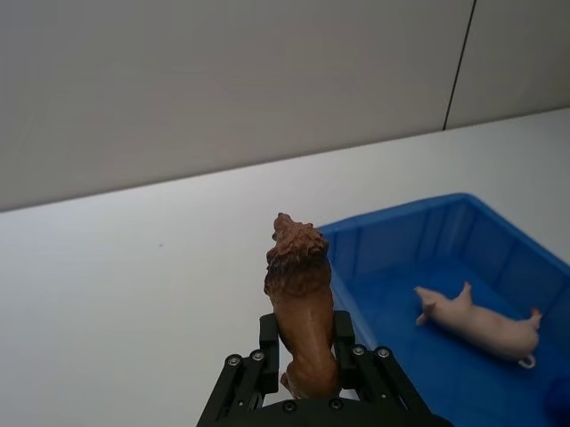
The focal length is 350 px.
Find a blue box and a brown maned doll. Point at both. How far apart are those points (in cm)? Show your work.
Blue box: pixel (396, 229), depth ≈ 31.7 cm
Brown maned doll: pixel (298, 298), depth ≈ 16.6 cm
Difference in the image plane ≈ 9.7 cm
Depth difference = 31.7 - 16.6 = 15.1 cm
Total distance = sqrt(difference in the image plane^2 + depth difference^2) = sqrt(9.7^2 + 15.1^2) = 17.9 cm
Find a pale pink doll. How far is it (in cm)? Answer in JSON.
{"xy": [481, 323], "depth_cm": 26.1}
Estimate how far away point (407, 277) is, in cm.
33.5
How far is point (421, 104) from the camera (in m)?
0.582
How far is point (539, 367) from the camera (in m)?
0.260
